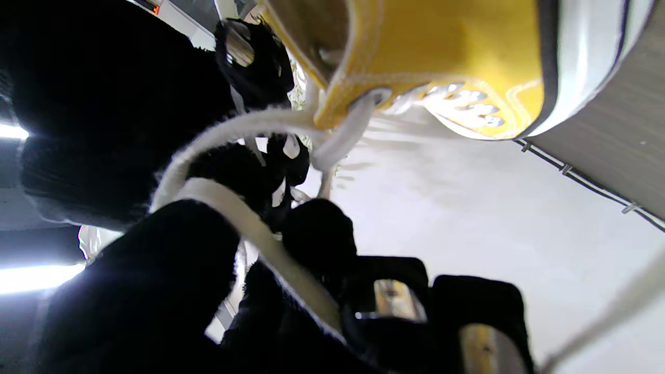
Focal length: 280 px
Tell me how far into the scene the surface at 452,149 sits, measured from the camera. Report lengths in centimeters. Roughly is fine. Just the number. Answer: 40
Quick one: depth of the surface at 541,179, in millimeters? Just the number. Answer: 342
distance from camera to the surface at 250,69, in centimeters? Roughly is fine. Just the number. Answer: 13
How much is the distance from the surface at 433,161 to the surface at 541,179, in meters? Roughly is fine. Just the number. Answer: 0.13
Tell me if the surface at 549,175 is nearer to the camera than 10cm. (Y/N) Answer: N
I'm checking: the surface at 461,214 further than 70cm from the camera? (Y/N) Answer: N
